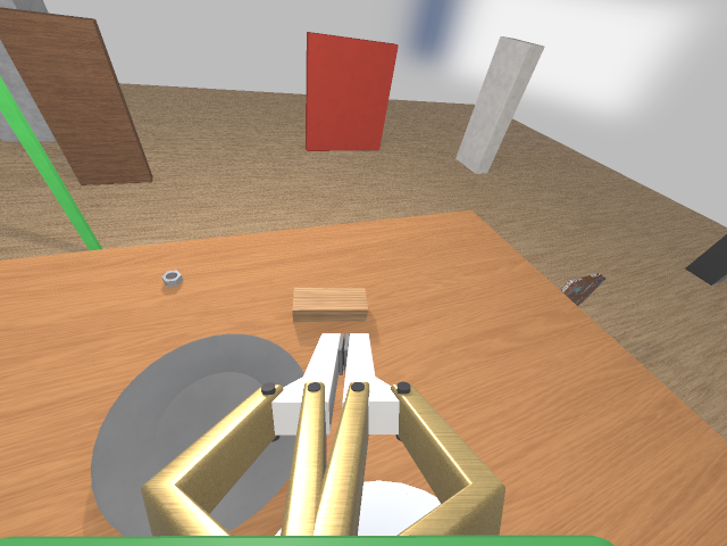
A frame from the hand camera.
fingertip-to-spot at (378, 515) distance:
18.2 centimeters
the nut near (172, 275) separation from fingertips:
34.5 centimeters
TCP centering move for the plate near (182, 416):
15.8 centimeters to the left, 12.6 centimeters down
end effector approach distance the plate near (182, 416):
9.9 centimeters
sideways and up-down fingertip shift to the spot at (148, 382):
19.4 centimeters to the left, 10.0 centimeters down
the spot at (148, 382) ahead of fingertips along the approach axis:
11.3 centimeters
